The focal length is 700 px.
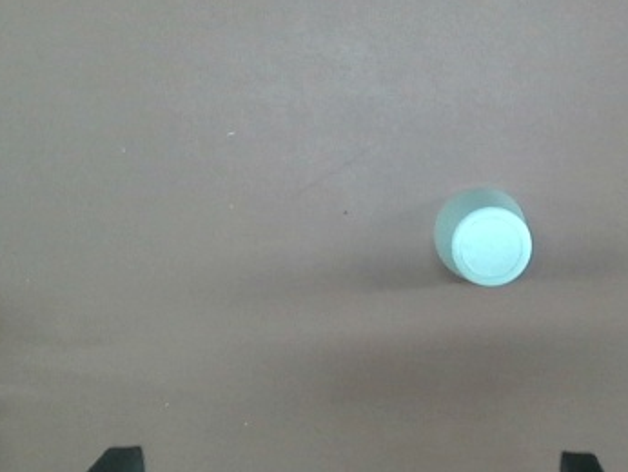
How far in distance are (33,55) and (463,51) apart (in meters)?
0.346

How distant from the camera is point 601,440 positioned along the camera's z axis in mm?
572

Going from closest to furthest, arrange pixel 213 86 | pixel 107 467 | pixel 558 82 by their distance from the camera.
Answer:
pixel 107 467, pixel 558 82, pixel 213 86

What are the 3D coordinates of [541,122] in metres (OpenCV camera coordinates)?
(0.184, -0.092, 0.546)

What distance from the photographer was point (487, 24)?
54.2cm

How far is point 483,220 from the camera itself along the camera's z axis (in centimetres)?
47.8

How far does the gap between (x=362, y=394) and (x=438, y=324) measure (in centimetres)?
8.8

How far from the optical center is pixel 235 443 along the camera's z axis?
0.611 meters

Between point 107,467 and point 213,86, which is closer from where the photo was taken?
point 107,467

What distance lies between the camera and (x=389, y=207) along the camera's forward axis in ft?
1.872

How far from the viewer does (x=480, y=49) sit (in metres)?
0.545

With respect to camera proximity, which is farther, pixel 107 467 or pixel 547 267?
pixel 547 267

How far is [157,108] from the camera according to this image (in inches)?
23.00

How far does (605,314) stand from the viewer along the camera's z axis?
0.558 meters

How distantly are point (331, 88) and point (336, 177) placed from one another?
7.2 cm

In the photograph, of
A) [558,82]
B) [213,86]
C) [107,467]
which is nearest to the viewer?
[107,467]

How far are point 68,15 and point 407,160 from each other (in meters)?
0.296

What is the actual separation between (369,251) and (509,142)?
144 mm

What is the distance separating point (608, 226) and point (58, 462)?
0.503 m

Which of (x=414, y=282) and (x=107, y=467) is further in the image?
(x=414, y=282)

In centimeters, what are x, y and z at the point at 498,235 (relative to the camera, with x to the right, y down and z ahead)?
(12.8, -0.1, 47.8)

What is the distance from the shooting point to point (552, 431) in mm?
576

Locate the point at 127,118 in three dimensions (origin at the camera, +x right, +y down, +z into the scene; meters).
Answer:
(-0.148, -0.095, 0.588)
